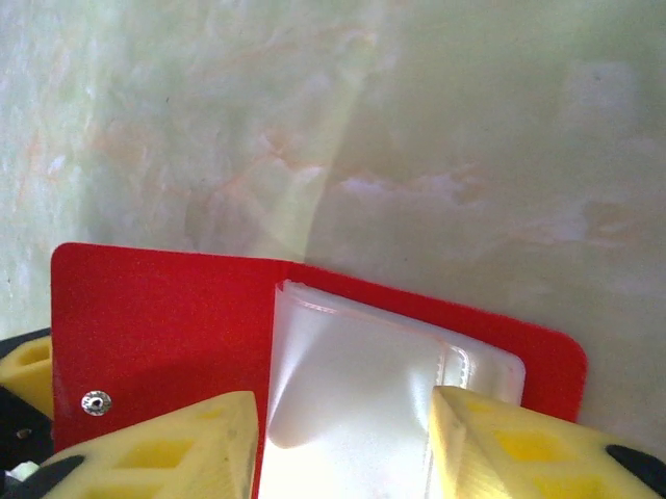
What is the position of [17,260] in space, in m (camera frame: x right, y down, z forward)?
(-0.253, 0.008, 0.318)

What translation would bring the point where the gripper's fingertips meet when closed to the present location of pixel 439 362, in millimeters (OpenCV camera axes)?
(24, -9, 6)

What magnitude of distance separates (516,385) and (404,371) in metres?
0.028

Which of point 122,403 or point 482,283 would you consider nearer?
point 482,283

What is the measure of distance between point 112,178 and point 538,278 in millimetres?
206

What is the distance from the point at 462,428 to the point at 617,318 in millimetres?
40

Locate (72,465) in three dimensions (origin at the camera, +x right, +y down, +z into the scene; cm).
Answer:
(-4.1, 3.3, 6.2)

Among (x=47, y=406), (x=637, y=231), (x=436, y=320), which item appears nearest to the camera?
(x=637, y=231)

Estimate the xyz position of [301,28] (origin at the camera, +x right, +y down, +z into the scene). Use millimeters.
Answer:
(-11, -70, 127)

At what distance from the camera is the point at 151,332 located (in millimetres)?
132

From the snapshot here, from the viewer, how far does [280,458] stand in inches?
5.33

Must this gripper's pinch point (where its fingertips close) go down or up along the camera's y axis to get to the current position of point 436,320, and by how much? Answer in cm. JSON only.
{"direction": "up", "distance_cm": 1.8}

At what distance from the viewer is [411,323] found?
0.106m

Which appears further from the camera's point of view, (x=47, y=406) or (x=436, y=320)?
(x=47, y=406)

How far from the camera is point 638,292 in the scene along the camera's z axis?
3.11 inches

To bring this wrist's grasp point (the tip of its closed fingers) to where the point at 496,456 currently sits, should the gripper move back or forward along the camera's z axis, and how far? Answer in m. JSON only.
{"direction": "back", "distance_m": 0.031}

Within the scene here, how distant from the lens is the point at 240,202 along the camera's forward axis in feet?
0.491

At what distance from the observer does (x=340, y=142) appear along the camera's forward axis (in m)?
0.121

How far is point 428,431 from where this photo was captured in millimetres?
101

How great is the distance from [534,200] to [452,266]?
2.5 centimetres

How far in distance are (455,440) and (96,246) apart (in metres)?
0.116

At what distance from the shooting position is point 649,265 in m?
0.078

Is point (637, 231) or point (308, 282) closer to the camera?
point (637, 231)

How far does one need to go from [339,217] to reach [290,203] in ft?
0.069

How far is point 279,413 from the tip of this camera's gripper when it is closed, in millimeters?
50

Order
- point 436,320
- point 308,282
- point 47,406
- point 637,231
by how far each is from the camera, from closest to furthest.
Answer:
point 637,231, point 436,320, point 308,282, point 47,406

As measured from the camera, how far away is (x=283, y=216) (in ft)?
0.449
